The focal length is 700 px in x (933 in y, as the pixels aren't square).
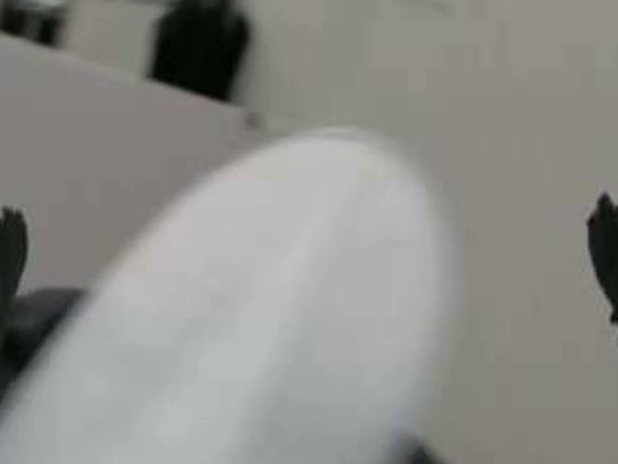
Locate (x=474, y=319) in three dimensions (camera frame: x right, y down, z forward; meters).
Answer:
(0.270, 0.109, 1.165)

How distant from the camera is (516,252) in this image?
1.125 metres

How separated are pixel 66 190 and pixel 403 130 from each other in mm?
606

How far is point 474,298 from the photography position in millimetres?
1168

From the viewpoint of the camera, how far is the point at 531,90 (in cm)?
112.6

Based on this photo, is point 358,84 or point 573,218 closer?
point 573,218

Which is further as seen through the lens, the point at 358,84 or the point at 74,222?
the point at 358,84

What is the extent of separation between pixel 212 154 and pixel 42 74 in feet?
1.085

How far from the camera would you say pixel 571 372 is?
1050mm

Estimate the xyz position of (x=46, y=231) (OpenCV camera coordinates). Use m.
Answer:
(-0.407, -0.001, 1.046)

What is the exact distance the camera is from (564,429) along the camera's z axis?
3.445 ft

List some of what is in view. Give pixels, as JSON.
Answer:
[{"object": "slipper", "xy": [212, 393]}]

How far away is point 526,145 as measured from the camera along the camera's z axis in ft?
3.702

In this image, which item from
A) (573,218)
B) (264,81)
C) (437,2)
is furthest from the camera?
(264,81)

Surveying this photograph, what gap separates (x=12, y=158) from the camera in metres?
0.988

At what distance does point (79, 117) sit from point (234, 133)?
0.994 feet

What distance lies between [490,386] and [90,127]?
2.314 feet

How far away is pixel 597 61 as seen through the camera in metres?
1.058
